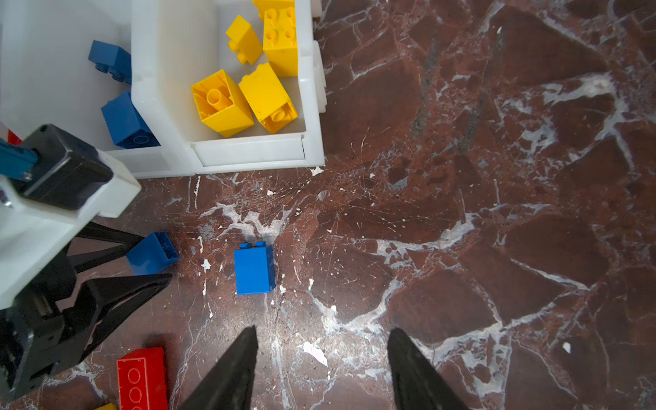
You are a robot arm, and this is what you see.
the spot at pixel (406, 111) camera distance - 21.1 centimetres
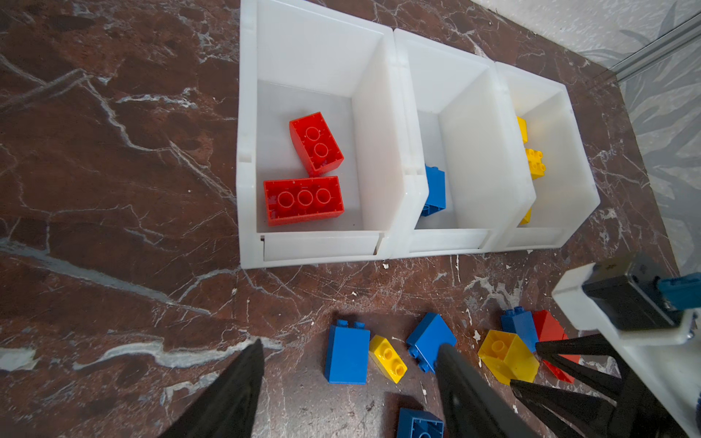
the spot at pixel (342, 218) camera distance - 23.7 centimetres
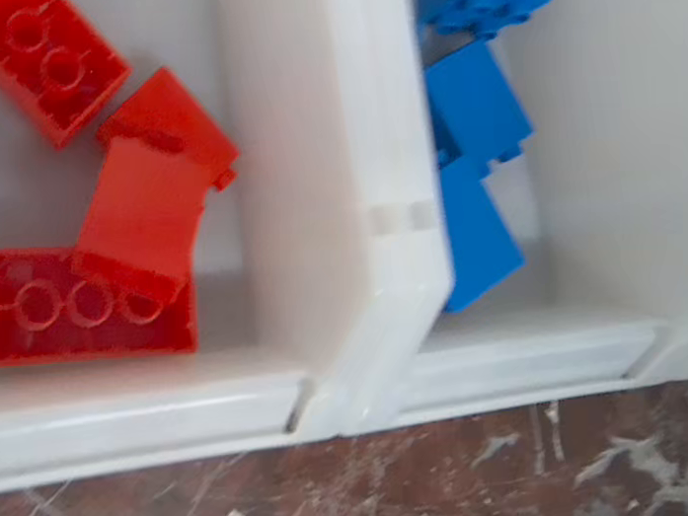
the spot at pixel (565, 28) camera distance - 27.6 centimetres
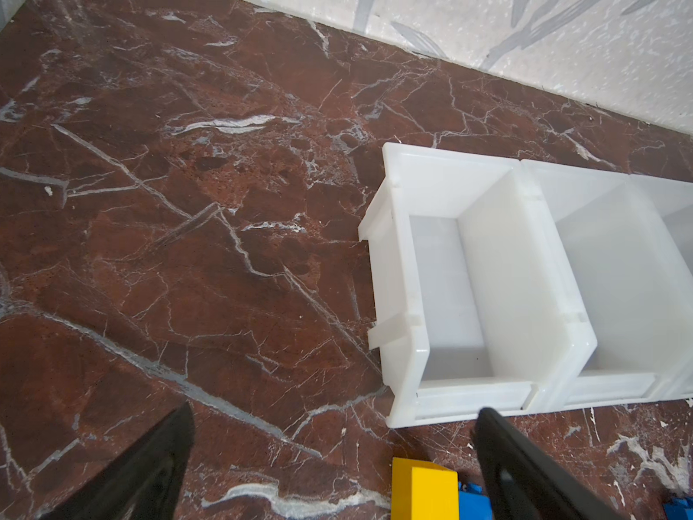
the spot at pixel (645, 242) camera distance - 25.3 centimetres
